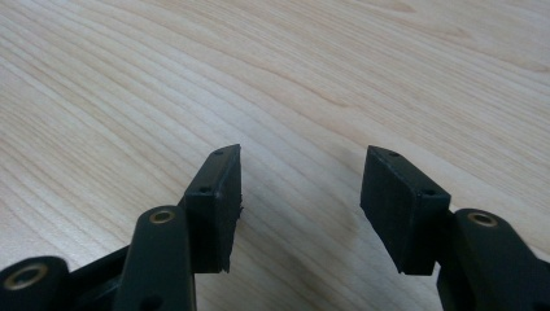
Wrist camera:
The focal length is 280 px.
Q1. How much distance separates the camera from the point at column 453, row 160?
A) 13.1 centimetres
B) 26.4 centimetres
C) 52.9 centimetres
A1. A

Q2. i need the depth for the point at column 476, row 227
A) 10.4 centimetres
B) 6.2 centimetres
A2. B

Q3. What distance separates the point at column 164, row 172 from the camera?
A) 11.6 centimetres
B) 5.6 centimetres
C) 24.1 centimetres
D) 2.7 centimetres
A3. A

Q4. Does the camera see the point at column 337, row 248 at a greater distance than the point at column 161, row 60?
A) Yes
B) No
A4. B

